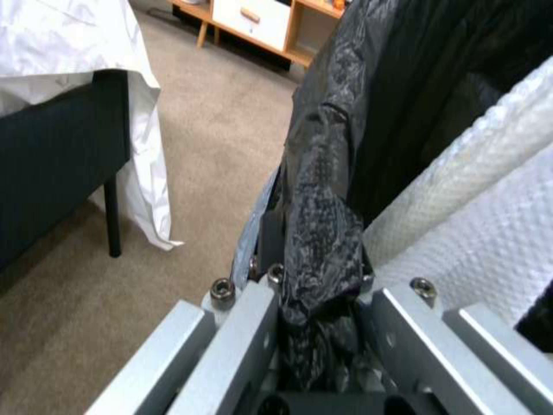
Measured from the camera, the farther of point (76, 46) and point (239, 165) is point (239, 165).
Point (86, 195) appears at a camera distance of 19.8 inches.
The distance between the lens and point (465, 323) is 3.0 inches.
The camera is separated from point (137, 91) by 21.4 inches.
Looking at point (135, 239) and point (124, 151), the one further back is point (135, 239).
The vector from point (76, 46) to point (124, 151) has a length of 8.6 inches.
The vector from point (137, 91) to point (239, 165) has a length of 21.5 inches.
